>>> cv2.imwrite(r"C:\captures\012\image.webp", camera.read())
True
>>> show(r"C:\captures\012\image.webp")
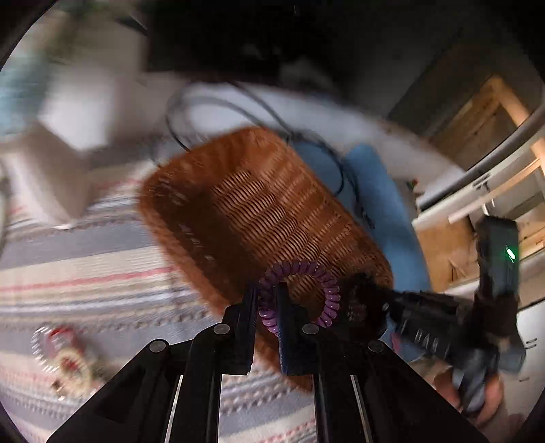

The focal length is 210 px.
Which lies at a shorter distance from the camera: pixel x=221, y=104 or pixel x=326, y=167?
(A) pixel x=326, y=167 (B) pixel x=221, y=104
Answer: B
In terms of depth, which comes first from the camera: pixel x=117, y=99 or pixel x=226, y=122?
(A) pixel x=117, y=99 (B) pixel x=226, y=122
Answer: A
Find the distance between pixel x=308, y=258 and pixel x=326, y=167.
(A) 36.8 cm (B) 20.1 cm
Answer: B
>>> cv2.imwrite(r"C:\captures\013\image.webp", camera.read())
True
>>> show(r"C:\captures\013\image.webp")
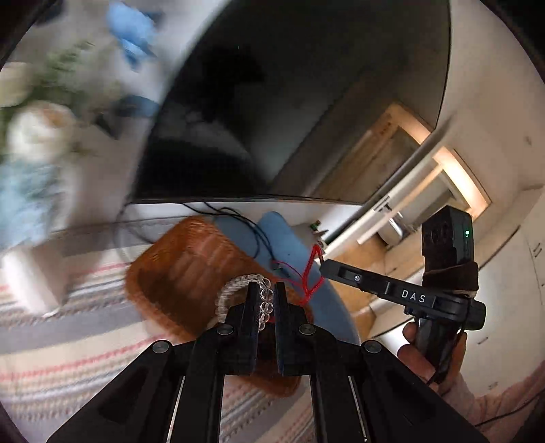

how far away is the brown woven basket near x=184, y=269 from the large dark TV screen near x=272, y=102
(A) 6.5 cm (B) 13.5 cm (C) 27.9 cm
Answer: C
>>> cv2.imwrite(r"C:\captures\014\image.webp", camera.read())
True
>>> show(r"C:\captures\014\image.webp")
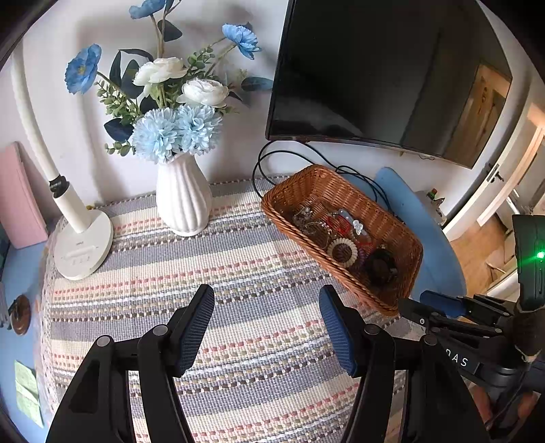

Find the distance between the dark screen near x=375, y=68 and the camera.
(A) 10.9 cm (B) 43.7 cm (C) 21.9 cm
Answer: C
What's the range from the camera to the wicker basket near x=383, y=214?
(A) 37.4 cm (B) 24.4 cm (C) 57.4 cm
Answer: A
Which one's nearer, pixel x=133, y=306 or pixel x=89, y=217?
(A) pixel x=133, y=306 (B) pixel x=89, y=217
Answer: A
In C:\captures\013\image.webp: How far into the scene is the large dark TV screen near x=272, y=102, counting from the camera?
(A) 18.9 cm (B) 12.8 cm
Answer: A
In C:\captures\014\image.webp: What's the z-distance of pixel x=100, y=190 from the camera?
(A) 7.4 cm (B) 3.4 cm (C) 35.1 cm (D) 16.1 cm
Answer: C
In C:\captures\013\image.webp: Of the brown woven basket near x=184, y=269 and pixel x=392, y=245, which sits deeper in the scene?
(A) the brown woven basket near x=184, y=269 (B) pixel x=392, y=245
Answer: B
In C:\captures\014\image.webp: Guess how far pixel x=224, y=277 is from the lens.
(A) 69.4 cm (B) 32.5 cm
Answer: B
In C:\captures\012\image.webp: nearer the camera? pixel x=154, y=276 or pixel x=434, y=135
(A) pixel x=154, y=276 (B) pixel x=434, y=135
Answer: A
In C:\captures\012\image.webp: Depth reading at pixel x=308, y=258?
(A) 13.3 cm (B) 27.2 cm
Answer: B
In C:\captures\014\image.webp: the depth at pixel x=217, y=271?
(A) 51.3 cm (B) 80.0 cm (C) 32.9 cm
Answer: C
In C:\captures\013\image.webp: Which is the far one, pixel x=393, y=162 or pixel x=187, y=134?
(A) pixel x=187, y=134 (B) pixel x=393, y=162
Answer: B
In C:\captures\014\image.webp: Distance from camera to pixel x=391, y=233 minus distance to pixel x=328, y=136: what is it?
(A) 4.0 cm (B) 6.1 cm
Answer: B
